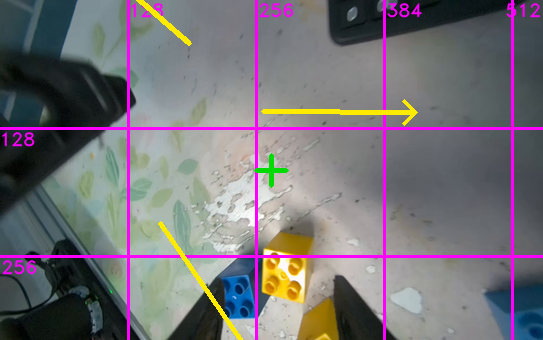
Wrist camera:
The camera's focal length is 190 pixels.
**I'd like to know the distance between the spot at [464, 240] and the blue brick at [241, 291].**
Roughly 164 millimeters

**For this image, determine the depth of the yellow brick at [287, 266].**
Roughly 134 millimeters

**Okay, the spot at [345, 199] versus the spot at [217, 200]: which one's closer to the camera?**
The spot at [345, 199]

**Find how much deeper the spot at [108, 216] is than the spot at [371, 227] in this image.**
Roughly 97 millimeters

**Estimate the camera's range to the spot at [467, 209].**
Roughly 132 millimeters

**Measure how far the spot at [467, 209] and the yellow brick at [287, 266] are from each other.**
Roughly 131 millimeters

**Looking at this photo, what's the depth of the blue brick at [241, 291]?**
Roughly 146 millimeters

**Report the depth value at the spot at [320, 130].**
Roughly 162 millimeters

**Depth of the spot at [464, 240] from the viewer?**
Roughly 133 millimeters

